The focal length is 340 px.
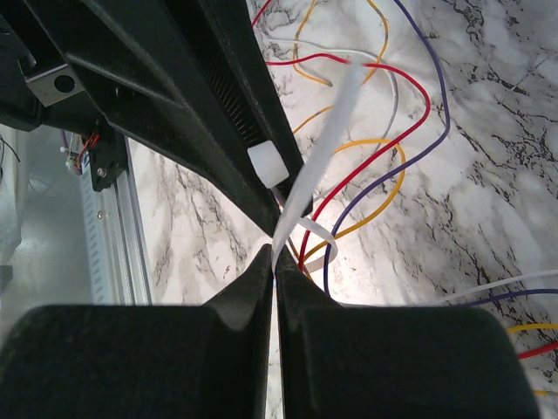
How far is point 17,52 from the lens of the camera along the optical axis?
33.4 cm

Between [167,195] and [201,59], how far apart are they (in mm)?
245

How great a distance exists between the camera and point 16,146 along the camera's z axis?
0.644 m

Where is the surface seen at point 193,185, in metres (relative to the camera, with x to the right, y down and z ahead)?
(-0.076, -0.022, 0.296)

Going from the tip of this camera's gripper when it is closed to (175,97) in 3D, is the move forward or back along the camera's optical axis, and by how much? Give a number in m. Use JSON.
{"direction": "back", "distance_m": 0.064}

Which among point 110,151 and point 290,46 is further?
point 110,151

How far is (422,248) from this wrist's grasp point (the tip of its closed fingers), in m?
0.081

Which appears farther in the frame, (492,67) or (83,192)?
(83,192)

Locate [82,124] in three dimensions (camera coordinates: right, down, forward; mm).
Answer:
(-236, -103, 404)

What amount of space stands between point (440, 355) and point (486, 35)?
18.8 cm

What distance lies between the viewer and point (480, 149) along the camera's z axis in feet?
0.529

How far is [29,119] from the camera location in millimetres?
363

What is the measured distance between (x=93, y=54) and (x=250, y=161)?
0.055m

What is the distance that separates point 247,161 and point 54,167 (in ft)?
1.792

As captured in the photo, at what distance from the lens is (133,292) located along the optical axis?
0.340 meters

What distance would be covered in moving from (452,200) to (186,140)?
13.0cm

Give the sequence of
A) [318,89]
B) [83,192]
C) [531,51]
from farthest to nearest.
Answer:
[83,192], [318,89], [531,51]

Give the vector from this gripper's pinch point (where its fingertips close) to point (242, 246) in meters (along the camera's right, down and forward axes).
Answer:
(-0.022, 0.008, 0.102)

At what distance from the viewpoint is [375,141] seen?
0.195 m

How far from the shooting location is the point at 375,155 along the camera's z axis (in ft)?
0.636

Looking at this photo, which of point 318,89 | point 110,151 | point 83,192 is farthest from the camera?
point 83,192

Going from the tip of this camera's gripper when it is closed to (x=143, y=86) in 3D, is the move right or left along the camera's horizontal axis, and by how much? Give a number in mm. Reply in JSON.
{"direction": "left", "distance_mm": 30}

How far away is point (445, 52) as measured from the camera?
0.579 feet

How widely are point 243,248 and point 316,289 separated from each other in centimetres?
16.0

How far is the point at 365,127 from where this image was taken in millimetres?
200

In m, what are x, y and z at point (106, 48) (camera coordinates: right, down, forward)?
(-0.050, -0.047, 0.097)

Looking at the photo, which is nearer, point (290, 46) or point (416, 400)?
point (416, 400)
